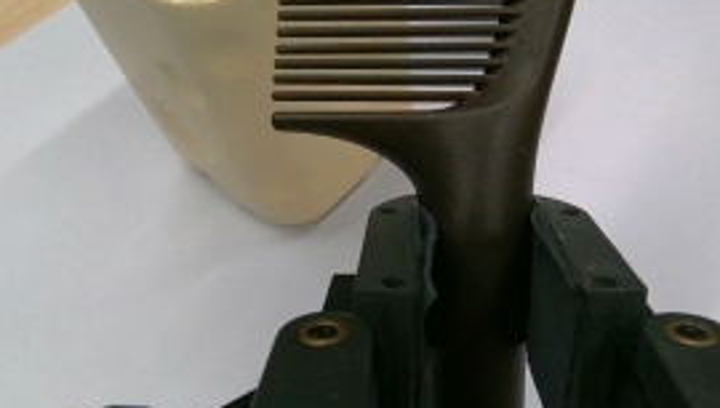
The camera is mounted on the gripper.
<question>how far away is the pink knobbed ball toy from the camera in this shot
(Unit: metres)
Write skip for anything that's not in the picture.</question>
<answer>skip</answer>
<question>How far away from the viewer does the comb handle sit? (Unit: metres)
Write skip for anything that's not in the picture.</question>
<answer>The depth is 0.094 metres.</answer>
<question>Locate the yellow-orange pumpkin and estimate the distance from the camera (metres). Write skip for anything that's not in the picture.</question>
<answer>skip</answer>
